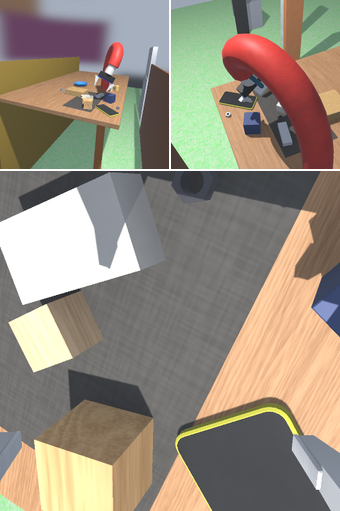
Q1. Estimate how far from the lens the cube at [57, 331] is.
Options: 668 mm | 233 mm | 394 mm | 1131 mm
A1. 233 mm

Q2. Is the block at [81, 238] more than 100 mm from where the picture was taken?
Options: No | Yes
A2. Yes

Q3. Does the nut at [185, 191] fall at a range of less than 300 mm from the camera?
Options: No | Yes
A3. Yes

